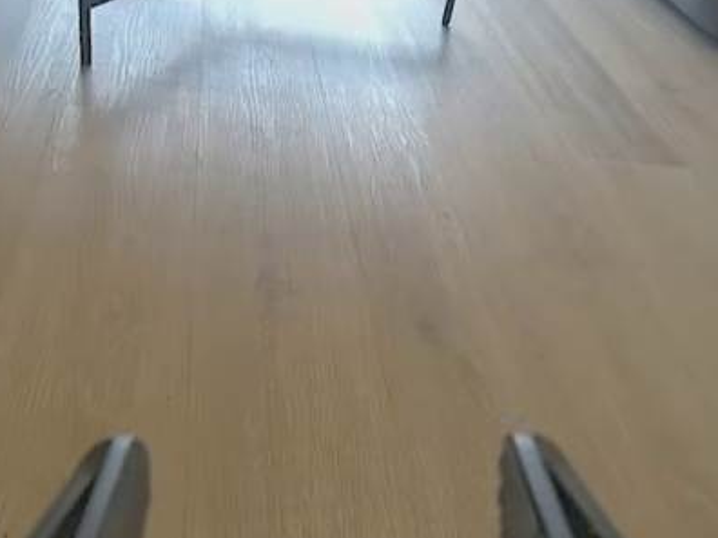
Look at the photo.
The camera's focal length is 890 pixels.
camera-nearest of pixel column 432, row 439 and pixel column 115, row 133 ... pixel column 432, row 439
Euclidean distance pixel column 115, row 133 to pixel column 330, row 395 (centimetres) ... 54.4
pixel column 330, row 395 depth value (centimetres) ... 81.7
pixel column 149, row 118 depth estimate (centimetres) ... 121.7
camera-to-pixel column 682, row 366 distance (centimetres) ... 93.4
